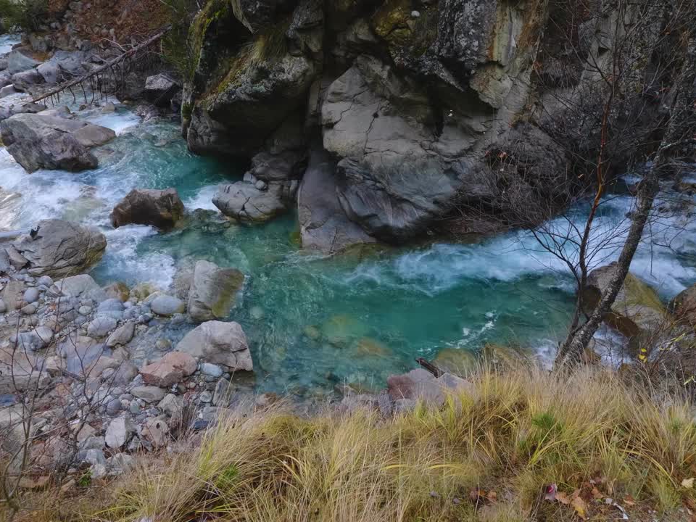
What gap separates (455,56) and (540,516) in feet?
20.0

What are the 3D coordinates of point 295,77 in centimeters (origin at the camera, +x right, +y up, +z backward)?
(-83, 296, -804)

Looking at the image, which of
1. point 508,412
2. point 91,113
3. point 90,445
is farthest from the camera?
point 91,113

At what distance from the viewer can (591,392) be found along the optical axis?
3.27 meters

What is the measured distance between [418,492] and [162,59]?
44.8ft

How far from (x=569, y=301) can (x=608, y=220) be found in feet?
7.34

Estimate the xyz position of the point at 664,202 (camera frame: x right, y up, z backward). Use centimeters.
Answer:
(441, 81, -645)

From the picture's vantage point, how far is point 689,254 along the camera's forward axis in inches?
290

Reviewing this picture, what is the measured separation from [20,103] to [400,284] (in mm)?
11439

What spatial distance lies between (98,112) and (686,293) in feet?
44.6

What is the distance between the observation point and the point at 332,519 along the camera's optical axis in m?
2.49

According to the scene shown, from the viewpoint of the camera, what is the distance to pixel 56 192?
9.61 meters

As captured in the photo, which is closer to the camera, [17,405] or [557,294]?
[17,405]

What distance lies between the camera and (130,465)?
361 centimetres

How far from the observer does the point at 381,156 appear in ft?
25.8

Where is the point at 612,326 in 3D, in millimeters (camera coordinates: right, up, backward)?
(3426, -849, -6042)

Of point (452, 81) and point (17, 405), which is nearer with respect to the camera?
point (17, 405)

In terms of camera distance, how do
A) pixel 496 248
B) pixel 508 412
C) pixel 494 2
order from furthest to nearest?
pixel 496 248
pixel 494 2
pixel 508 412

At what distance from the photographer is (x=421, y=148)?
7.83 meters

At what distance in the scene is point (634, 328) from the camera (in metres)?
5.83

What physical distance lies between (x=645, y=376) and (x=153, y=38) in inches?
523

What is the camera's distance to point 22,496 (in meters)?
2.80
